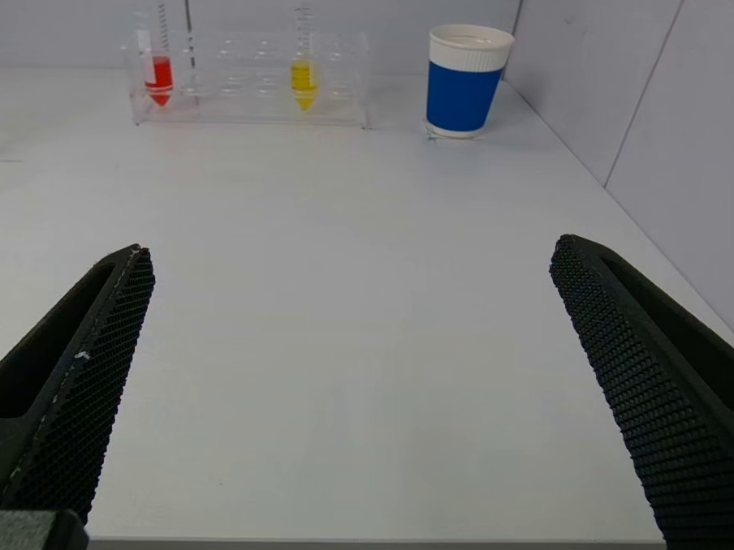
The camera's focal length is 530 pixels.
### The spot at 3,509 — depth in centimeters? A rough figure will do.
6

### 6.1 cm: is the spot at 646,423 farther than that from the camera?
yes

### What is the distance between the spot at 569,83 and the spot at 3,509, measured point to point in centimeters? A rough figure will do.
58

### In this picture, how far from the camera is the spot at 405,444 in centimeters? A rough figure will do.
25

### Depth of the spot at 378,456 from the viewer in centimeters? A rough figure will do.
24

